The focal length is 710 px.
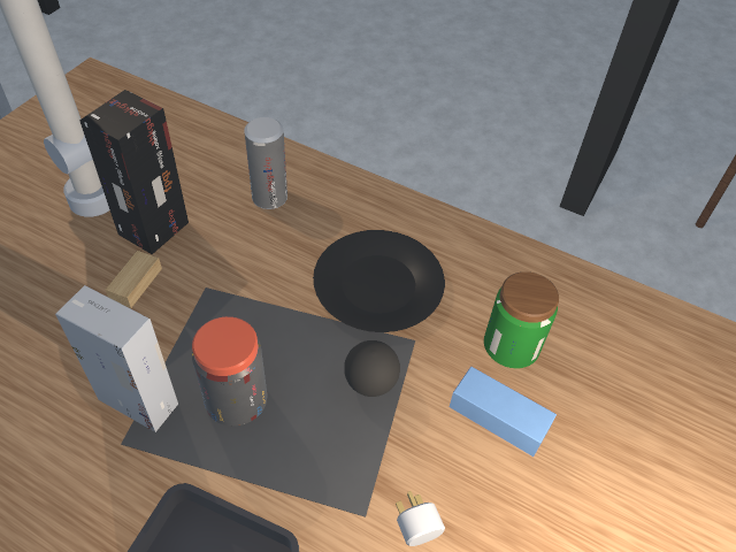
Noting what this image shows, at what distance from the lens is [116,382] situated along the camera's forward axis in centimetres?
75.6

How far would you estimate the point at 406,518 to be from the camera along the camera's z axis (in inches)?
28.91

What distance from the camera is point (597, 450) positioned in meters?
0.827

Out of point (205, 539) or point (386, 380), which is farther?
point (386, 380)

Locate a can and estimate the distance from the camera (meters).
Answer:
(266, 162), 0.973 meters

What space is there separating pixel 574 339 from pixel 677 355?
0.428 ft

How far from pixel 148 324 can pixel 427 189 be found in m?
1.797

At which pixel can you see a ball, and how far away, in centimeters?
(372,368), 81.0 centimeters

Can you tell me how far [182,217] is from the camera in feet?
3.295

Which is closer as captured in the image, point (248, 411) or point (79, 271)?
point (248, 411)

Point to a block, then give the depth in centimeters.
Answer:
(133, 278), 92.6 centimeters

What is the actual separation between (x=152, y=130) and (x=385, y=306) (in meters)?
0.369

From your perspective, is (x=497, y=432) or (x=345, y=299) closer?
(x=497, y=432)

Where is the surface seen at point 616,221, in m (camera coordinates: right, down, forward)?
(0.820, -0.180, 2.361)

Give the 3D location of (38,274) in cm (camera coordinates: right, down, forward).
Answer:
(-44.7, -0.2, 95.3)

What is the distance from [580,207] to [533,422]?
1.669 m

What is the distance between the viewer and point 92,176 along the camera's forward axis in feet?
3.242

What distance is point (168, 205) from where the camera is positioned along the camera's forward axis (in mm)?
963

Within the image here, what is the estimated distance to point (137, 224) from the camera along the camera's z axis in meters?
0.946

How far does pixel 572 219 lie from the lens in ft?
7.738
